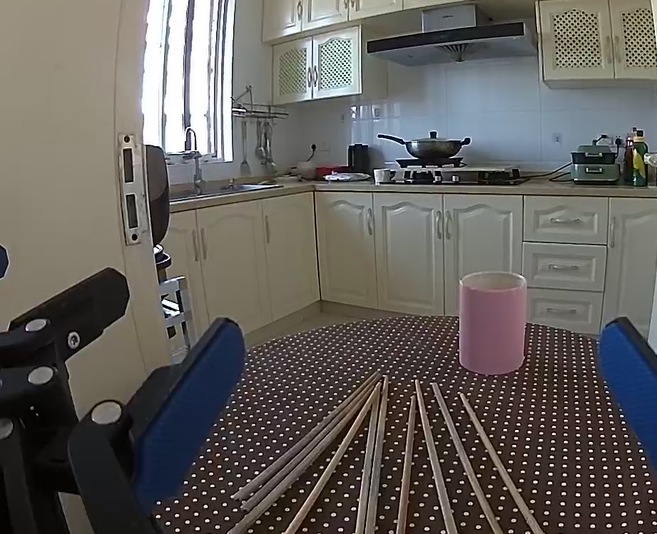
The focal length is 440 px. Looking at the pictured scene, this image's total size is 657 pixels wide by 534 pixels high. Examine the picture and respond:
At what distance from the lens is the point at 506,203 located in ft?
6.26

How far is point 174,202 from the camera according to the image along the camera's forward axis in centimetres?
182.1

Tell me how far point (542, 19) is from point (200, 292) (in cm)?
214.8

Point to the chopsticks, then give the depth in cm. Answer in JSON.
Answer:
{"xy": [377, 468], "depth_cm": 35.5}

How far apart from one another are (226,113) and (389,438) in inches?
103.96

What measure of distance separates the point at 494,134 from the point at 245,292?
5.375 ft

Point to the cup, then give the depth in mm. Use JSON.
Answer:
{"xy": [491, 323], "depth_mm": 473}

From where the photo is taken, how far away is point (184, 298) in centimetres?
114.5

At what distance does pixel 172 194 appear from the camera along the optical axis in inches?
93.19

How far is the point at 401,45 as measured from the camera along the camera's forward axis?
83.68 inches

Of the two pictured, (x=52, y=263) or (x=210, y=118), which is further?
(x=210, y=118)

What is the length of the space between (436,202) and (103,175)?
1693mm

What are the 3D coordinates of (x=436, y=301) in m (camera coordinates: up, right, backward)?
(-0.190, 0.561, -2.269)

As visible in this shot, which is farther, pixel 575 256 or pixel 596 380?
pixel 575 256

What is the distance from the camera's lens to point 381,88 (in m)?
2.63

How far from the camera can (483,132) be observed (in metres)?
2.36

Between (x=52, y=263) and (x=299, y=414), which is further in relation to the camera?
(x=52, y=263)

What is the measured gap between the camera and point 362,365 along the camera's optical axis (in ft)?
1.84

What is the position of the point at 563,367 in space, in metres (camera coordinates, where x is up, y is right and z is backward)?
(-0.136, 0.284, -0.486)
